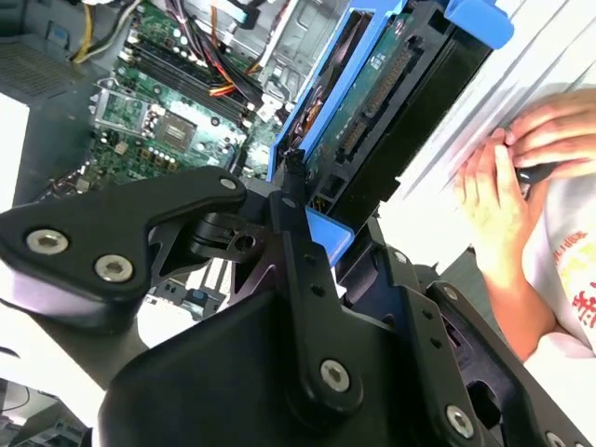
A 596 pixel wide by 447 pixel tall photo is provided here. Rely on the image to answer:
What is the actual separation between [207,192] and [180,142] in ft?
1.312

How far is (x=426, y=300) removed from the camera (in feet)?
0.322

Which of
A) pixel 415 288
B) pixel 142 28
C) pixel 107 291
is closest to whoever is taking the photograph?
pixel 107 291

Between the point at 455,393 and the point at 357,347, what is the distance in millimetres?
21

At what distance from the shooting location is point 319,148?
0.144 m

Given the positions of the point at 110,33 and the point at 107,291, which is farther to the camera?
the point at 110,33

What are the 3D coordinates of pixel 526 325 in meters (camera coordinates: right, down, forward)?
(0.370, 0.167, 0.587)

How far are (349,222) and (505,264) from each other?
46.7 cm

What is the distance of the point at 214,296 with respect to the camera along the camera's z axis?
0.460 m

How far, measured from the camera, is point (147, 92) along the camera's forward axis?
1.430ft

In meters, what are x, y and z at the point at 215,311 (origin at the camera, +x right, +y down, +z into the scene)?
(-0.097, 0.108, 0.444)

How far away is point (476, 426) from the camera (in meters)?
0.067

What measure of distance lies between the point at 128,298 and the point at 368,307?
2.93 inches

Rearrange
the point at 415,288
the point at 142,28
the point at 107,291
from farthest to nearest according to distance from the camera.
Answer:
the point at 142,28 > the point at 415,288 > the point at 107,291

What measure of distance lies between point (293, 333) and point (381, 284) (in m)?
0.051

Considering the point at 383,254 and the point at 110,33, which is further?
the point at 110,33

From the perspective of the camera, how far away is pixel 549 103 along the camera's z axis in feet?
1.367

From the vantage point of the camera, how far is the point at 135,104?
0.442 meters

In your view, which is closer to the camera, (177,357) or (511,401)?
(177,357)

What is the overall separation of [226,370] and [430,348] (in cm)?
4.5

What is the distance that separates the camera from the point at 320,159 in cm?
13.7

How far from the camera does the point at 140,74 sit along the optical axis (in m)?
0.424

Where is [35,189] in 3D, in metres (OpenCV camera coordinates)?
(-0.284, -0.035, 0.398)
